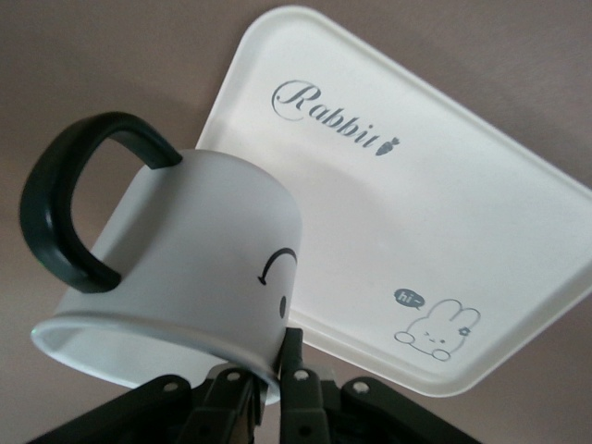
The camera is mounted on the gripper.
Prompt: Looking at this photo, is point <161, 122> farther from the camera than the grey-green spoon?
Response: no grey-green spoon in view

Prompt: Give a pixel on the cup, and its distance along the optical axis in cm.
Response: <177, 268>, 12 centimeters

Prompt: Where in the image do you see a black handle, and how far from the camera (in cm)?
Response: <66, 208>, 10 centimeters

